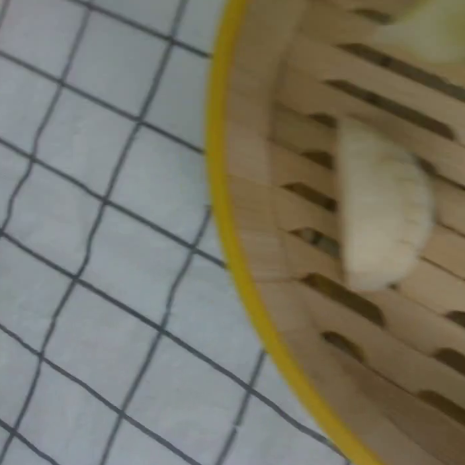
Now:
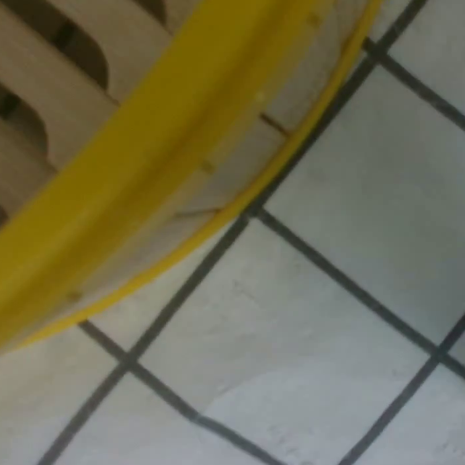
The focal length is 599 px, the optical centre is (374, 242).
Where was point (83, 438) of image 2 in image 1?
out of view
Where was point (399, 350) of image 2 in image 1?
out of view
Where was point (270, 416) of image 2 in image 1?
out of view
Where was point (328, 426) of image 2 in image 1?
out of view
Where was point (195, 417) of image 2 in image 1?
out of view
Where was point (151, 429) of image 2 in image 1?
out of view
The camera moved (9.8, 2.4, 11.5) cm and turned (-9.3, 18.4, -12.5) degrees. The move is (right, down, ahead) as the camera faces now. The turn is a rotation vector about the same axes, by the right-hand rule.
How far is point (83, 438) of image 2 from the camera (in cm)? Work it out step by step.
Same point in image 1: out of view, so can't triangulate
Estimated depth: about 13.1 cm
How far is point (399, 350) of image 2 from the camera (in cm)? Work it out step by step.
Same point in image 1: out of view, so can't triangulate
Estimated depth: about 13.3 cm
